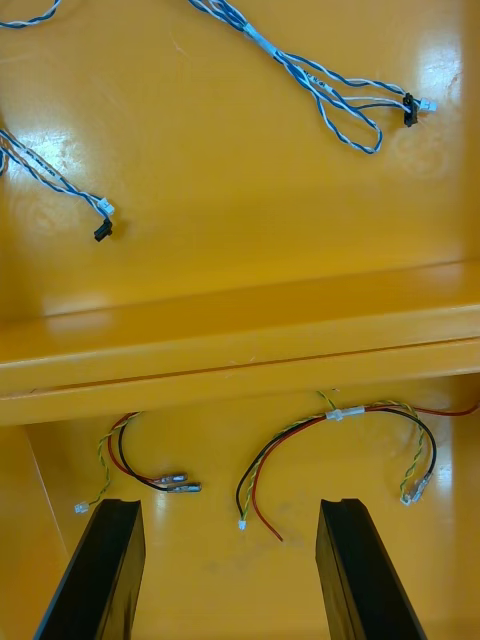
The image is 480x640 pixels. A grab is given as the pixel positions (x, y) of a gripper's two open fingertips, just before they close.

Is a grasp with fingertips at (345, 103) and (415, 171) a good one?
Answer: No

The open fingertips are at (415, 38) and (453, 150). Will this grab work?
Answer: No

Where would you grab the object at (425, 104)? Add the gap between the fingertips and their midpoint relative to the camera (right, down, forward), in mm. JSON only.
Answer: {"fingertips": [[376, 73], [437, 152]], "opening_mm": 50, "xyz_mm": [88, -103, 196]}

